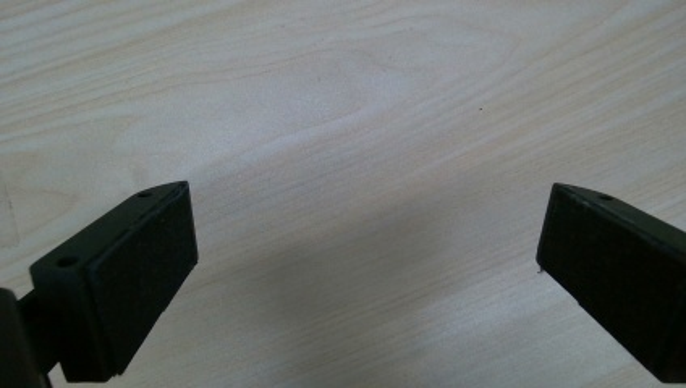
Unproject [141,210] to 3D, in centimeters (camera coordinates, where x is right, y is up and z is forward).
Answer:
(-4.3, -0.4, 7.5)

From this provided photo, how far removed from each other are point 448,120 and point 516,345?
89 millimetres

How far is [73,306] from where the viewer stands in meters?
0.058

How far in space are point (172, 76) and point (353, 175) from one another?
0.276 ft

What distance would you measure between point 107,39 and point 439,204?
15.1cm

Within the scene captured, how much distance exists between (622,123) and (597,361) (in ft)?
0.309

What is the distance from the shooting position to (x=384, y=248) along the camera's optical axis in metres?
0.134

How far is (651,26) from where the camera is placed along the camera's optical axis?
149 mm

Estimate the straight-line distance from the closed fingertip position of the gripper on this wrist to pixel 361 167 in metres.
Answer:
0.030

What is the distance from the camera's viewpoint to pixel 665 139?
0.466ft

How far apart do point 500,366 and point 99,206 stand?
163mm

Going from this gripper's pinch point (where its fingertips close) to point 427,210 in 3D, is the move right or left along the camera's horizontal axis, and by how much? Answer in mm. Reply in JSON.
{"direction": "right", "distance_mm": 23}

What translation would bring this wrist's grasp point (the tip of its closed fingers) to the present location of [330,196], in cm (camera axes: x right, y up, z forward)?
(-1.5, 0.1, 2.5)

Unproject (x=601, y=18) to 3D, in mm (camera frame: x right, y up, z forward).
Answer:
(110, 75, 149)

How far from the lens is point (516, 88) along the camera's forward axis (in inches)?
5.65

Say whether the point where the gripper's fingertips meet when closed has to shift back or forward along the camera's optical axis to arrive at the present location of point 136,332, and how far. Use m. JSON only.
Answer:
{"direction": "back", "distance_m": 0.041}

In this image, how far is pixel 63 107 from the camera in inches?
5.48

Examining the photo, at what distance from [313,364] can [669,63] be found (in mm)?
189

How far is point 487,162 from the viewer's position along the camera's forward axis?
0.457 ft

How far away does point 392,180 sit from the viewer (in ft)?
0.452

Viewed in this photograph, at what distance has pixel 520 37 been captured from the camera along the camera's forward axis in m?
0.147

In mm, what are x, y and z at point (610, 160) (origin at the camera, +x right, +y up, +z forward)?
(108, 14, 140)
